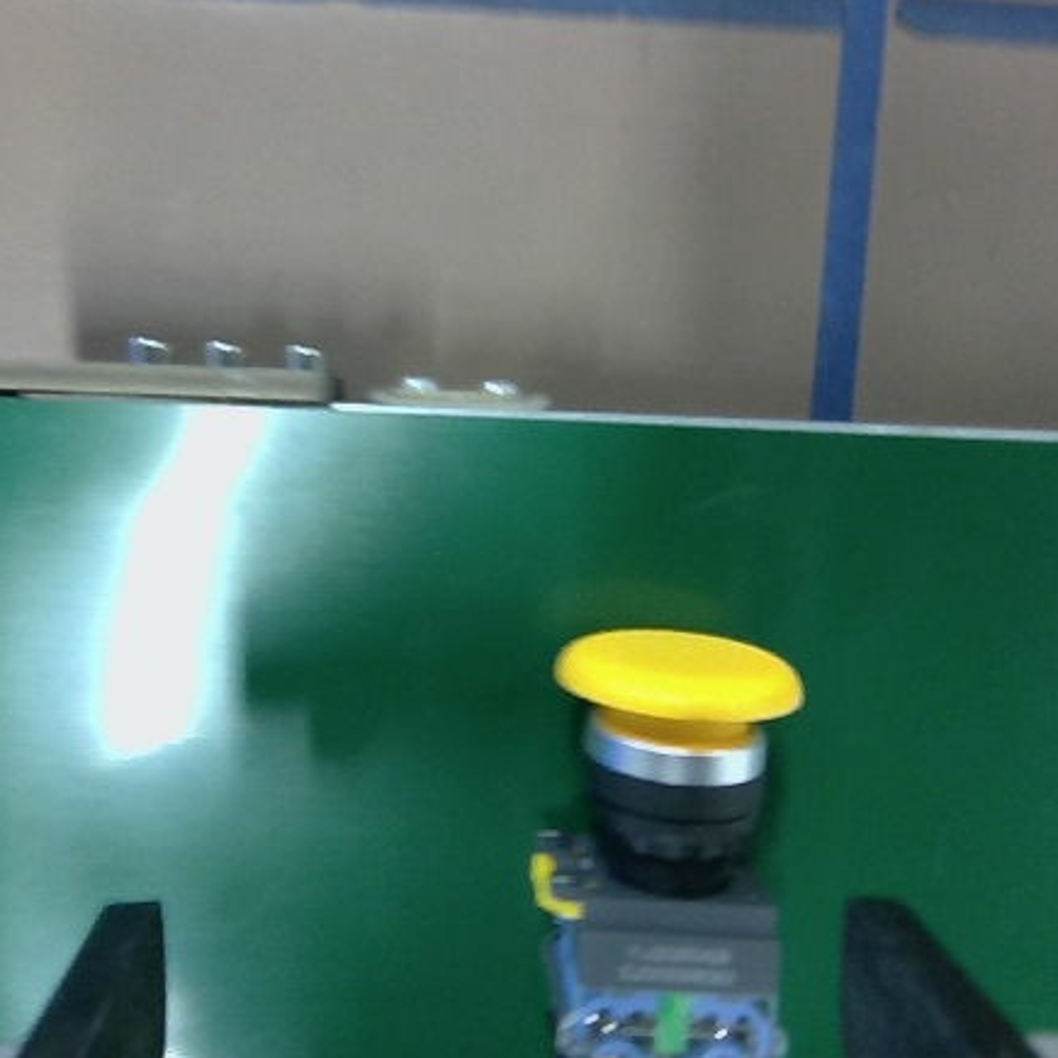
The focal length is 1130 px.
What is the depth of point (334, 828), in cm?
23.3
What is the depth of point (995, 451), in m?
0.226
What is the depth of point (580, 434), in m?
0.227
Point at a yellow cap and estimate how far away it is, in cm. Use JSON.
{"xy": [677, 687], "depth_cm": 21.4}
